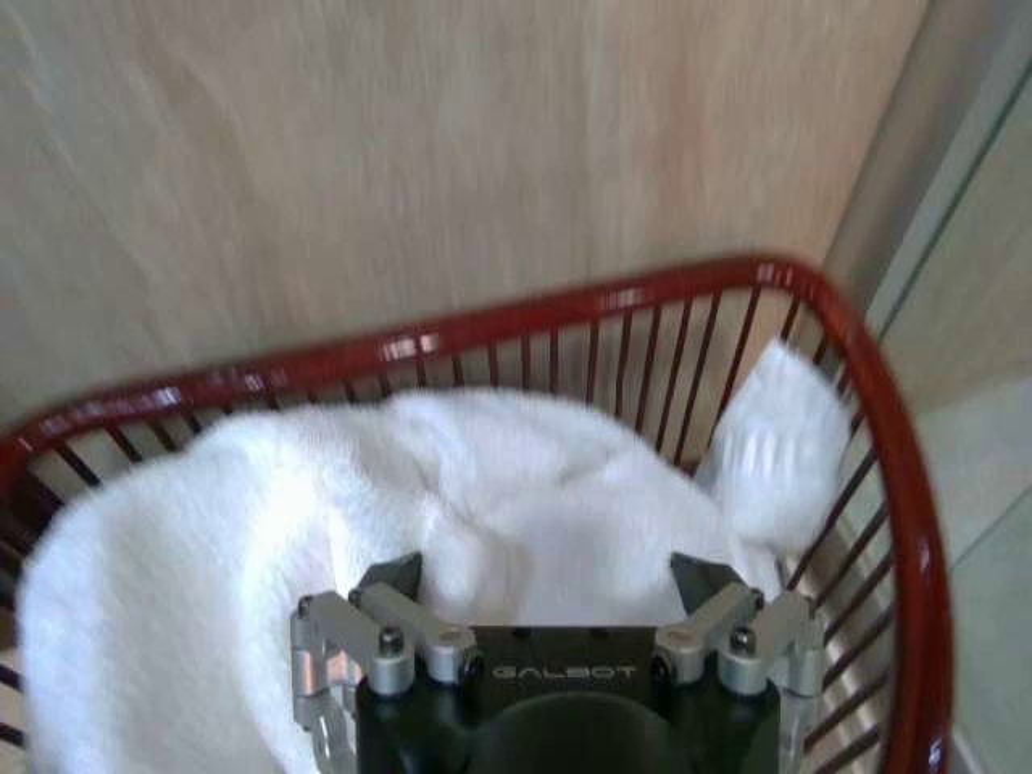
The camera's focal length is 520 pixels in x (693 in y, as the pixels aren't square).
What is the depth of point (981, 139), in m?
0.26
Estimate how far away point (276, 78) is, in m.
0.20
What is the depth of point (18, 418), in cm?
25.8
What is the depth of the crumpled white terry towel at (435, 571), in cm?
22.0
